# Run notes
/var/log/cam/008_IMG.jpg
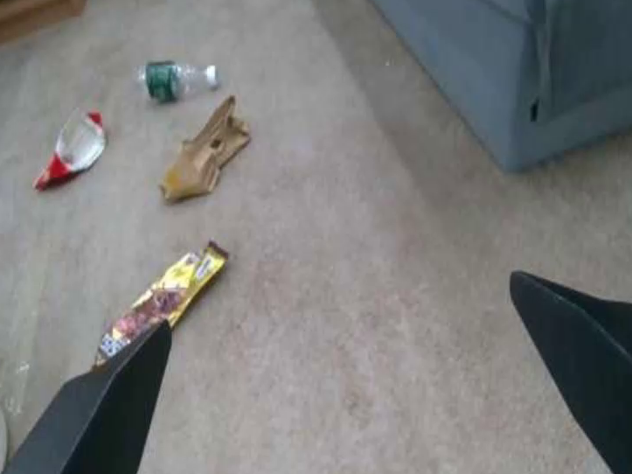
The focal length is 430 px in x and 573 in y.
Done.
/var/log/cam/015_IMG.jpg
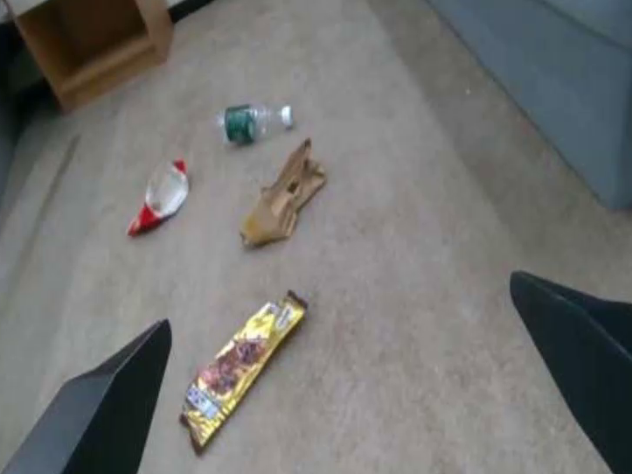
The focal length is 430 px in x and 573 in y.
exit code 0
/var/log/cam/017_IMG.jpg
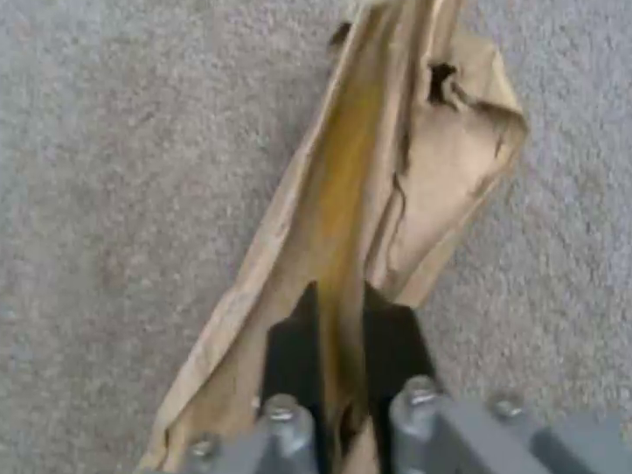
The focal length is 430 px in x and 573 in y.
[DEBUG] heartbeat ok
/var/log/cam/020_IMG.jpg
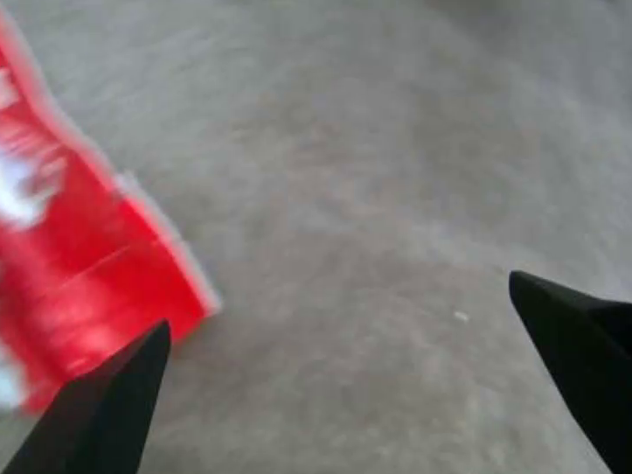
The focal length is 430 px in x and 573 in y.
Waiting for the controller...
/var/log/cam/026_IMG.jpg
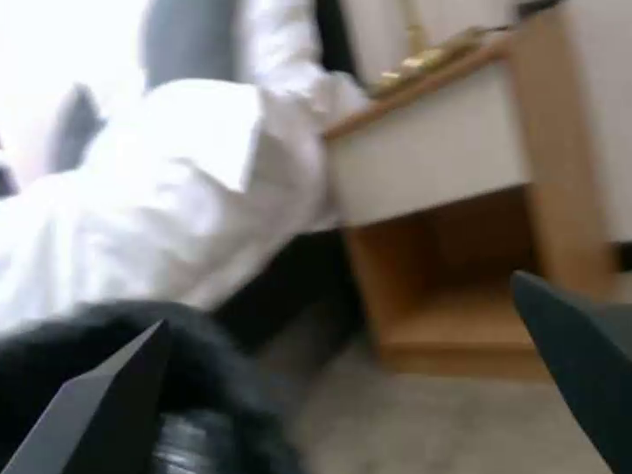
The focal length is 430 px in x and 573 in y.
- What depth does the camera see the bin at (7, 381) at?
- about 24 cm
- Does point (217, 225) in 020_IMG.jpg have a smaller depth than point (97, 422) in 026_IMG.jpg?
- no
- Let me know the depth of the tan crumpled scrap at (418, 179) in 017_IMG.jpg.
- about 15 cm
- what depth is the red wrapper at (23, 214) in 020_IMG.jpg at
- about 15 cm
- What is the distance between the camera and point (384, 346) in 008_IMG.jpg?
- about 50 cm
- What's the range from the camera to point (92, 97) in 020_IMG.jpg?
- about 20 cm
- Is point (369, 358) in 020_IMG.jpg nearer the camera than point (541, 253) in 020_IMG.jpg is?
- yes
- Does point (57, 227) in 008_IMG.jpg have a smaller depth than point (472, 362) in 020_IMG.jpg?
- no
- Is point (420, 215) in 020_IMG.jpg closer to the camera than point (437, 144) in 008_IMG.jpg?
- yes
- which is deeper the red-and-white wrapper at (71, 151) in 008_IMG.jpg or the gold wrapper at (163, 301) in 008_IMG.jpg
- the red-and-white wrapper
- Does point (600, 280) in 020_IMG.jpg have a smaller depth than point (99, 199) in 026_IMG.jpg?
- yes
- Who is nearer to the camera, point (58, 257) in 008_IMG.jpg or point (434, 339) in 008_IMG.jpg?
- point (434, 339) in 008_IMG.jpg
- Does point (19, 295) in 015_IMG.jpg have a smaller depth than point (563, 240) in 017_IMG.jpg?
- no
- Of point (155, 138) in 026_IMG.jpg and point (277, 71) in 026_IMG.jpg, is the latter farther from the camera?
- yes
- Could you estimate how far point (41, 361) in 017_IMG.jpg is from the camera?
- about 14 cm
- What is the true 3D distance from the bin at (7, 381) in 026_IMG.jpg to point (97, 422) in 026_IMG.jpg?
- about 20 cm
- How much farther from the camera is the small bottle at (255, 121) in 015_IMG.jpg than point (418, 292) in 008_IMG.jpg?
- 40 cm
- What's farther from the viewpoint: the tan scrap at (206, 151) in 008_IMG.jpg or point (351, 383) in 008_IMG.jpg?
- the tan scrap at (206, 151) in 008_IMG.jpg
